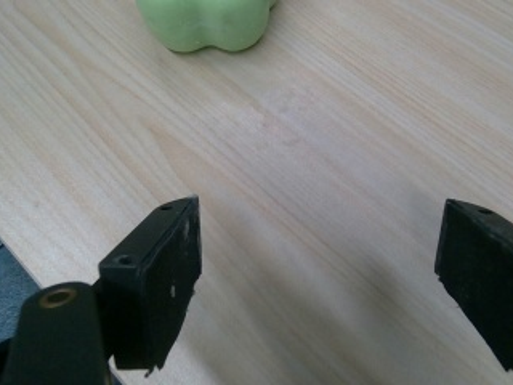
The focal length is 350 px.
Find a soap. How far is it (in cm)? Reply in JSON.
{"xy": [206, 21], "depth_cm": 13.7}
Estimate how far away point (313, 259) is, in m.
0.128
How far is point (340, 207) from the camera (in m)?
0.133
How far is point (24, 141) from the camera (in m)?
0.142
